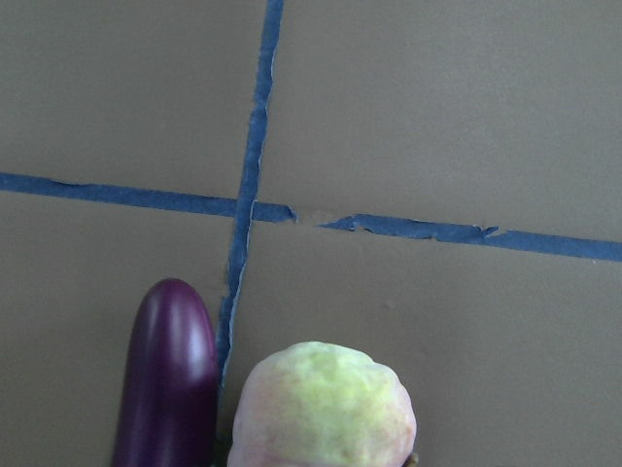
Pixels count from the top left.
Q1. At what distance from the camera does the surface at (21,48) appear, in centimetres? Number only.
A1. 26.8

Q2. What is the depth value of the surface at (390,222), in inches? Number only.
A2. 9.5

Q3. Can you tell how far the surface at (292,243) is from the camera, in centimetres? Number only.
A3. 23.9

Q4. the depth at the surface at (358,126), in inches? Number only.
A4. 9.9

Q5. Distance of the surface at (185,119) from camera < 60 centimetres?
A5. yes

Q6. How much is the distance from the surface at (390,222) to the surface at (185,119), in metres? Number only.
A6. 0.129

